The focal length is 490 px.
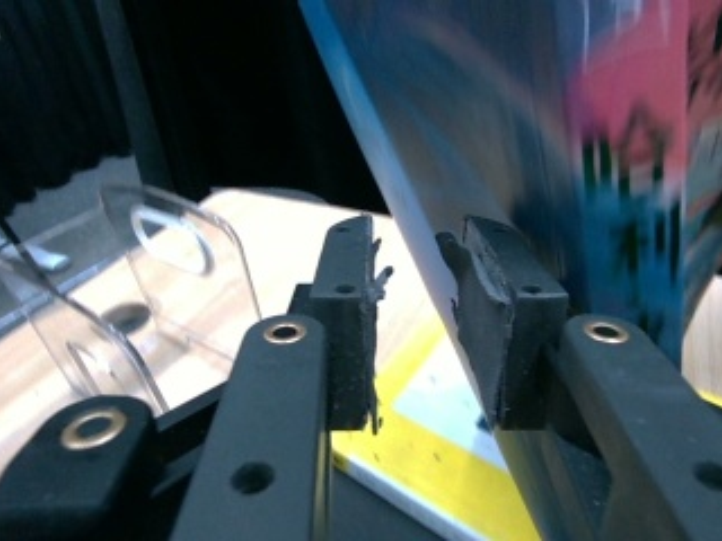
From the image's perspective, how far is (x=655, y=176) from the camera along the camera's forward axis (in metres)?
0.09

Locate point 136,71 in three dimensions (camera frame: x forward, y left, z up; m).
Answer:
(1.356, 0.608, 0.543)

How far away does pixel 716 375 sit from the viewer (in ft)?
1.14

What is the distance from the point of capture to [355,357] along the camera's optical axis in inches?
3.31

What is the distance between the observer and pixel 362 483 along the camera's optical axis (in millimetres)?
263

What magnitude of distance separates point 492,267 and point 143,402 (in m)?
0.06

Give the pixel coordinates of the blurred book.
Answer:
(585, 170)

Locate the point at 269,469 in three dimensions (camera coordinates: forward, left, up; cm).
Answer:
(5.2, 0.9, -2.1)

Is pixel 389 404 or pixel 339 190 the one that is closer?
pixel 389 404

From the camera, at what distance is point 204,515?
46 millimetres

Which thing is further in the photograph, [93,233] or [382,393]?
[93,233]

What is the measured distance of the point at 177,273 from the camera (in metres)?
0.36

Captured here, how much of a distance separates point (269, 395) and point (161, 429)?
0.02m

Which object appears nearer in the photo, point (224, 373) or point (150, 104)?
point (224, 373)

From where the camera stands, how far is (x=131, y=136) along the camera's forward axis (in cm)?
150.9

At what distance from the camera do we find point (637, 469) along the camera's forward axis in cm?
5.3

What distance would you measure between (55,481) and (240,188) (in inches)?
63.39

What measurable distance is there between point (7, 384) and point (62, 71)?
2.33 meters
